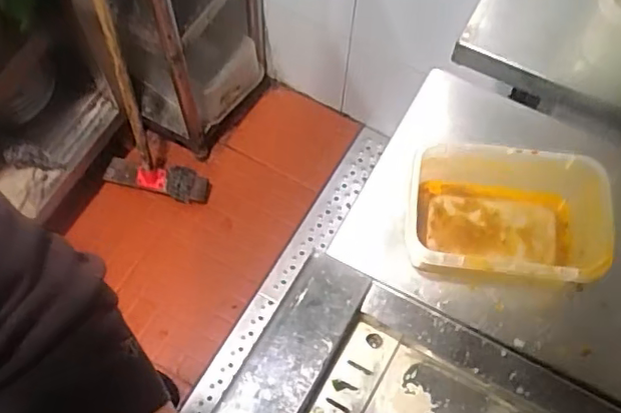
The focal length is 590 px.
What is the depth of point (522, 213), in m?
0.620
